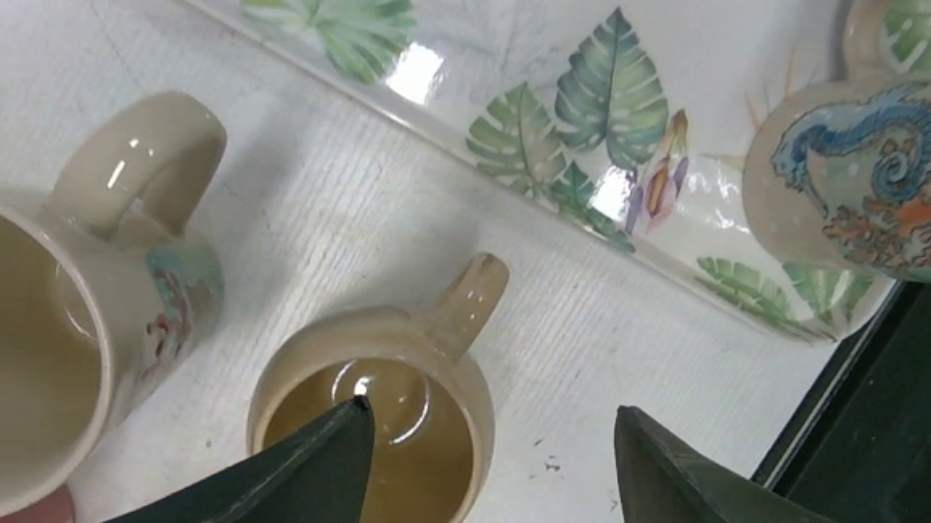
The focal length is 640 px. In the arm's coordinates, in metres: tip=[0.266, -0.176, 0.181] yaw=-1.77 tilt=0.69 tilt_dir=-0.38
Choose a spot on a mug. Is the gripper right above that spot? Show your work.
Mug: pixel (388, 354)
Going straight down, the gripper lands at: (465, 338)
Gap right in the picture ≈ -0.029 m
Gap up in the picture ≈ -0.002 m
Picture right, in the arm's axes = (cos(yaw), sin(yaw)) = (cos(-1.77), sin(-1.77)) = (-0.198, -0.980)
Picture up, in the arm's axes = (-sin(yaw), cos(yaw)) = (0.980, -0.198)
Move = gap right × picture right + gap up × picture up = -0.029 × (-0.198, -0.980) + (-0.002) × (0.980, -0.198) = (0.004, 0.029) m
New position = tip + move = (0.266, -0.176) + (0.004, 0.029) = (0.270, -0.147) m
Distance to move = √(0.004² + 0.029²) = 0.029 m
Lined up (within 0.02 m)? 0.029 ≥ 0.02, so no
